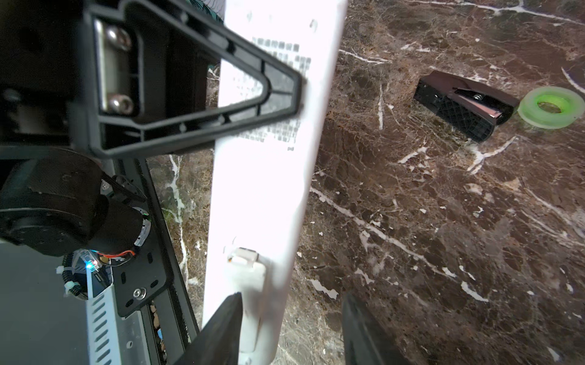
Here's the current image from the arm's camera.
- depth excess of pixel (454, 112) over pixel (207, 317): 5.2 inches
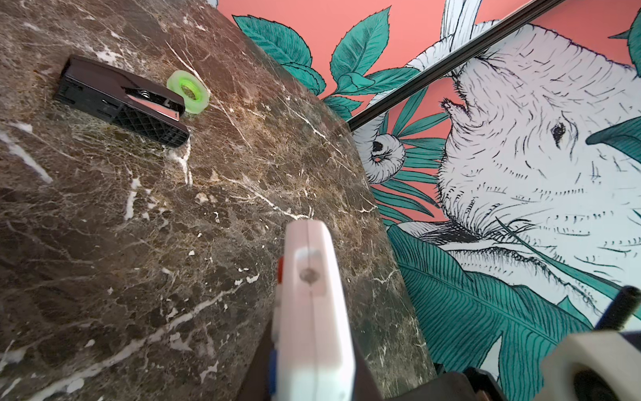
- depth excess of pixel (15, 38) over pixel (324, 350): 5.3 inches
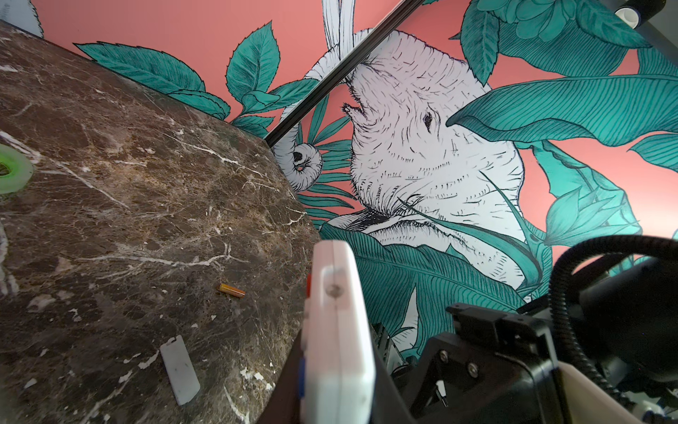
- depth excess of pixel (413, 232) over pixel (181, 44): 9.6 inches
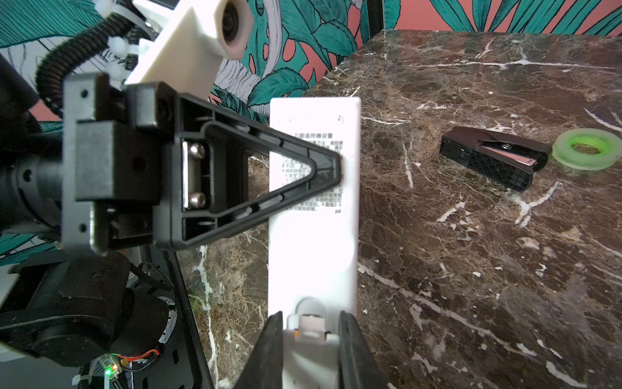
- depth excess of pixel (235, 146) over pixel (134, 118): 1.5 inches
